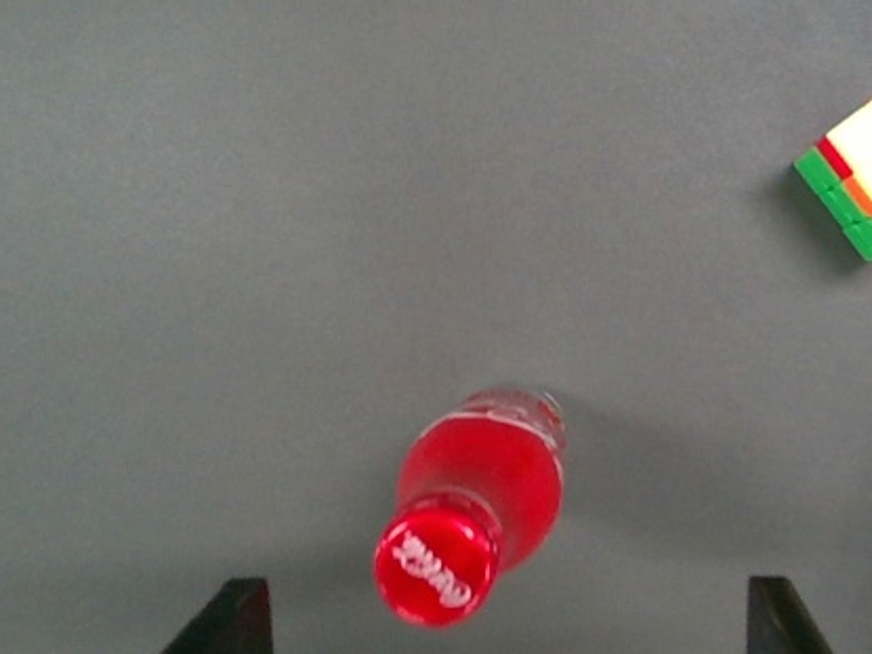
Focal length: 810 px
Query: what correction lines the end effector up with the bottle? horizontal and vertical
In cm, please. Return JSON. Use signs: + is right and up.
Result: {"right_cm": -1.0, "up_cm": 0.1}
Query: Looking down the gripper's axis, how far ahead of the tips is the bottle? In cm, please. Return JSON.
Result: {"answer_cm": 5.9}
